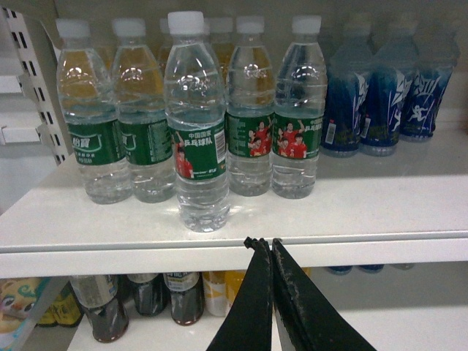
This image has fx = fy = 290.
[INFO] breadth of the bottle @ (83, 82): 6 cm
